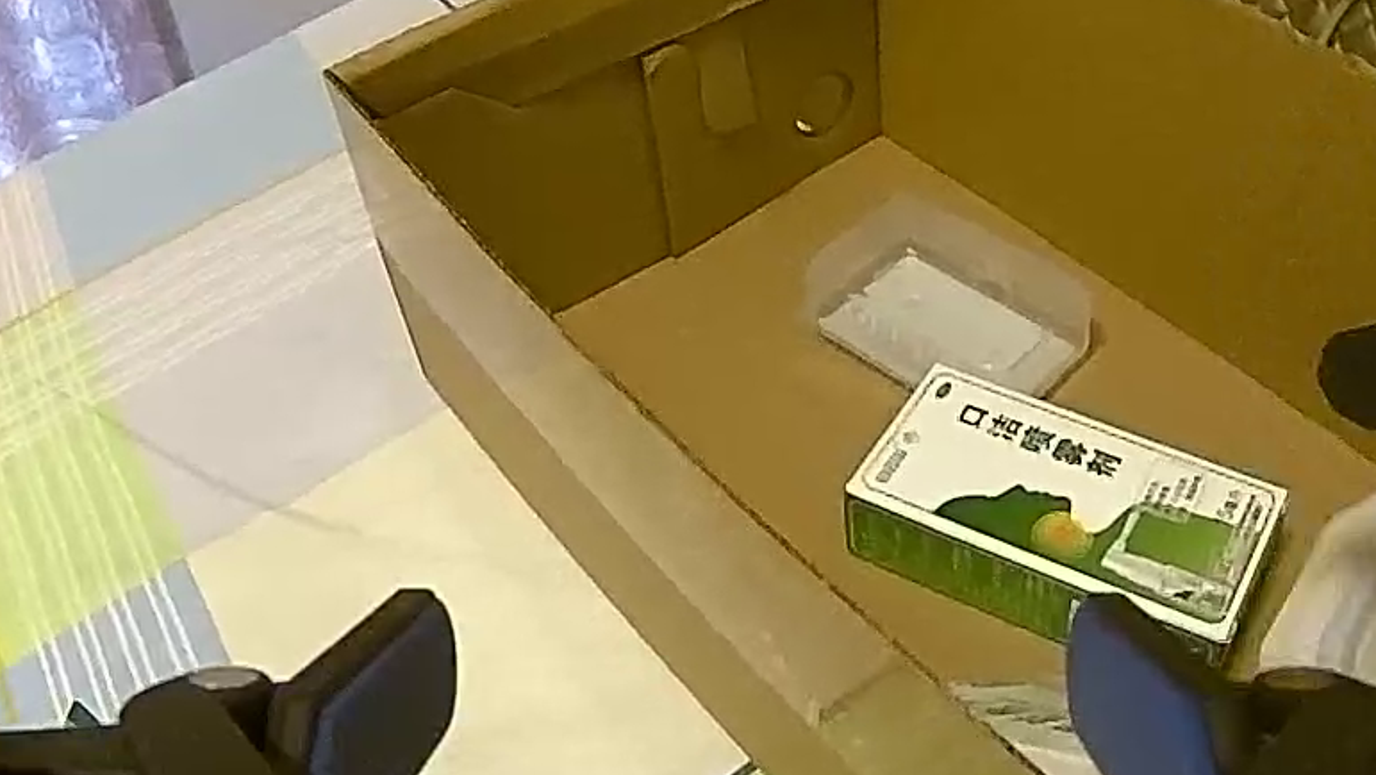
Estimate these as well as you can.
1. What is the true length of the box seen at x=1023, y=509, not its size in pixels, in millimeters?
112 mm
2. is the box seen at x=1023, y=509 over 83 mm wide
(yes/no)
no
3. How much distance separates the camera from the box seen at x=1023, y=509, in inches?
13.8 in
